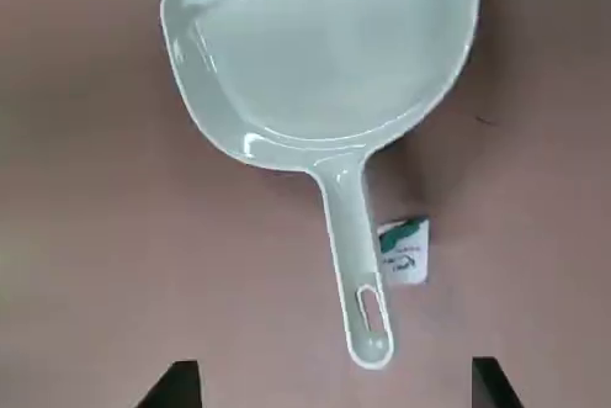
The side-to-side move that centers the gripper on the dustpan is 3.2 centimeters to the left.
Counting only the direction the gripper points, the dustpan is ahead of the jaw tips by 21.8 centimeters.
